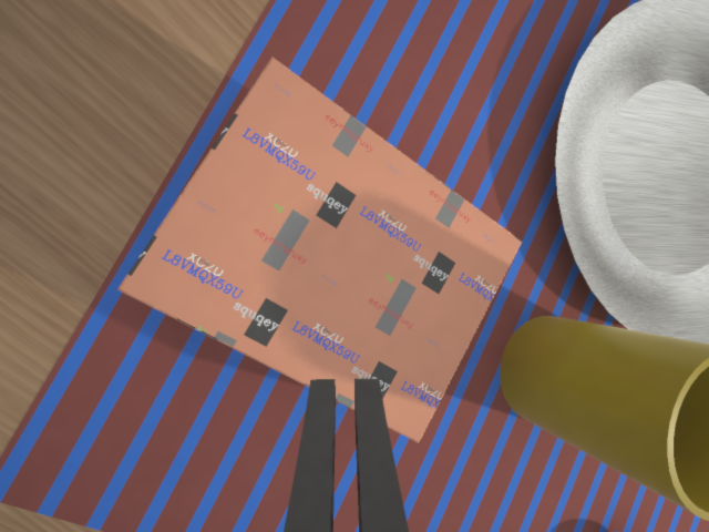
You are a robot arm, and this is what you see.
Which object, the plate @ column 641, row 167 or the box @ column 326, row 253, has more distance to the camera?
=> The plate
Tell me the distance from the viewpoint to point column 314, row 227. Use cm.
=> 15.7 cm
Find the depth of point column 73, row 223. Use cm.
=> 17.0 cm
What's the as-the-crow-flies distance from the plate @ column 641, row 167 to point column 245, row 323? Use cm.
=> 27.5 cm
Camera-wise, point column 554, row 474 or the mug @ column 617, row 400, which is closer?
=> The mug @ column 617, row 400
depth of point column 196, row 471
Use cm.
=> 18.6 cm
How far off is the box @ column 326, row 253 from the mug @ column 617, row 400? Use cm.
=> 13.8 cm
